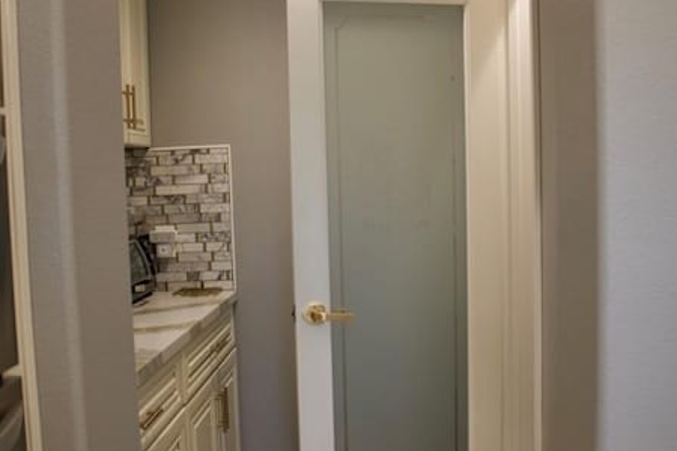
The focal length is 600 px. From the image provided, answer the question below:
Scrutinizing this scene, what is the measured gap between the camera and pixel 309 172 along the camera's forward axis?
1965 millimetres

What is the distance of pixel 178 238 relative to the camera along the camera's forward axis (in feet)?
8.36

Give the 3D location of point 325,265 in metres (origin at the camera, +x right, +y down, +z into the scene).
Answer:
(-0.04, 0.13, 1.98)

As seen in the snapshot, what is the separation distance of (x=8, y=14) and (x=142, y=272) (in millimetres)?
1502

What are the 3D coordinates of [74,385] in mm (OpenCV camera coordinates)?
(-449, 275, 1056)

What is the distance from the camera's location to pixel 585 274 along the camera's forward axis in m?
0.99

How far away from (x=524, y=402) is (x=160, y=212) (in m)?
1.62

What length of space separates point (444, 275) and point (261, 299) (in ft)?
2.73

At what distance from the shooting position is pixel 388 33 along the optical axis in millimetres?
2022

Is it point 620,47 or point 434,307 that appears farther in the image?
point 434,307

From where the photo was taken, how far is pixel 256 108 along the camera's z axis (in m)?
2.50

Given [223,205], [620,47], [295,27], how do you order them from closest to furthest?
[620,47] < [295,27] < [223,205]

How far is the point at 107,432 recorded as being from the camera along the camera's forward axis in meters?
1.12

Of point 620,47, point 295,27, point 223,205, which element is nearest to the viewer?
point 620,47

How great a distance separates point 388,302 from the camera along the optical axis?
6.78ft

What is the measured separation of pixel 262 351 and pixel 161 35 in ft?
4.37

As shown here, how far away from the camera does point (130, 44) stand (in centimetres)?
231

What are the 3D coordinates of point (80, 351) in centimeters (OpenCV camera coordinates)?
(-44, 22, 106)

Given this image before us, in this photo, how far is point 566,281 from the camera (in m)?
1.10

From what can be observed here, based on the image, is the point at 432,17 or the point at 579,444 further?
the point at 432,17

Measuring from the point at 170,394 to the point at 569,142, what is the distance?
1.25 m

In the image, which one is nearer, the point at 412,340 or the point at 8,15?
the point at 8,15

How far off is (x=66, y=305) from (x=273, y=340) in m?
1.52
